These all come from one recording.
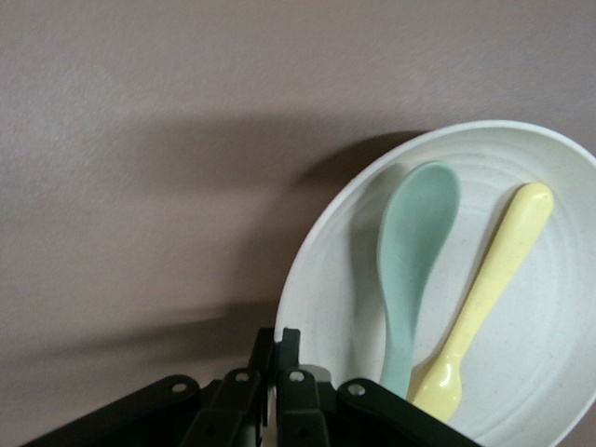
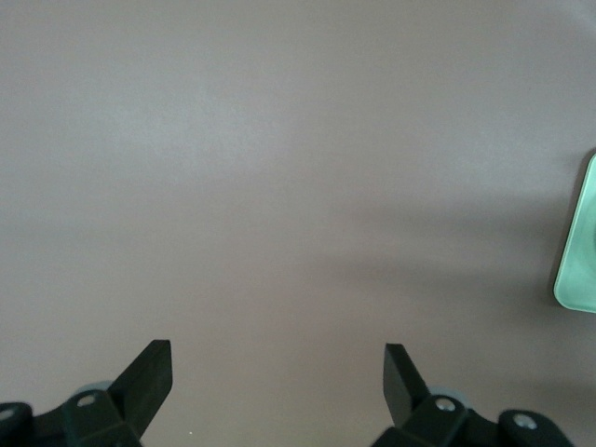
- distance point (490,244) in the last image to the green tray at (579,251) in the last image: 0.143 m
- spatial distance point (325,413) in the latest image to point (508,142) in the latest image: 0.542 m
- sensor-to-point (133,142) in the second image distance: 0.566 m
